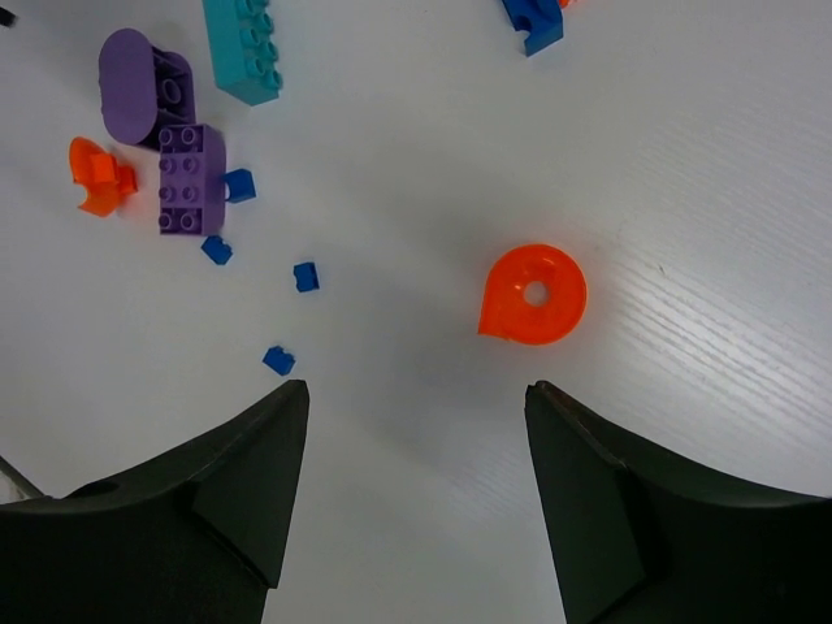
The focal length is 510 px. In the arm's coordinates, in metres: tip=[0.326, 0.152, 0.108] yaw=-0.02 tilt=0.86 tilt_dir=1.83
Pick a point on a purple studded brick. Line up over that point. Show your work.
Purple studded brick: at (193, 180)
Spot straight below the gripper: (489, 350)
Error right in the image ≈ -0.166 m
Error up in the image ≈ 0.096 m
Image right, in the arm's axes = (cos(yaw), sin(yaw)) = (cos(-0.02), sin(-0.02)) = (1.000, -0.020)
Image up, in the arm's axes = (-sin(yaw), cos(yaw)) = (0.020, 1.000)
Move = error right × image right + error up × image up = -0.166 × (1.000, -0.020) + 0.096 × (0.020, 1.000) = (-0.164, 0.099) m
New position = tip + move = (0.326, 0.152) + (-0.164, 0.099) = (0.162, 0.251) m
Distance to move = √((-0.164)² + 0.099²) = 0.192 m
Lined up to begin with (within 0.02 m)? 0.192 ≥ 0.02, so no
